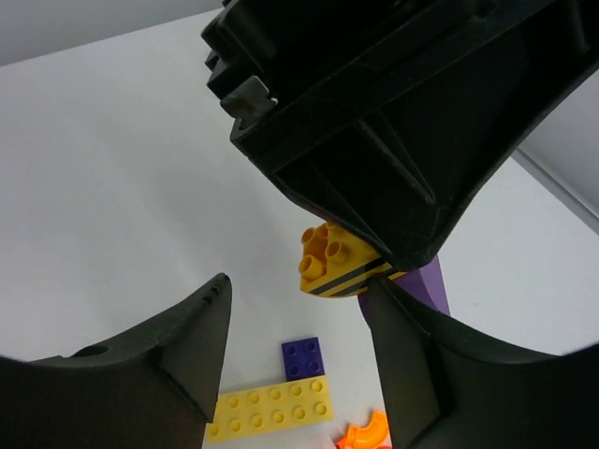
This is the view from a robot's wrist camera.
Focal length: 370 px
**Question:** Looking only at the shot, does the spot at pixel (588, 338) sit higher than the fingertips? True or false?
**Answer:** False.

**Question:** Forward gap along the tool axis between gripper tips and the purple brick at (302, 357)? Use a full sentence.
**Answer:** The axial distance from the jaws to the purple brick at (302, 357) is 38 mm.

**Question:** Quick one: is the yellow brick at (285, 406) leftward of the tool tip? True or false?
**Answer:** true

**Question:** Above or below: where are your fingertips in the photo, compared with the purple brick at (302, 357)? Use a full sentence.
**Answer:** In the photo, the fingertips are above the purple brick at (302, 357).

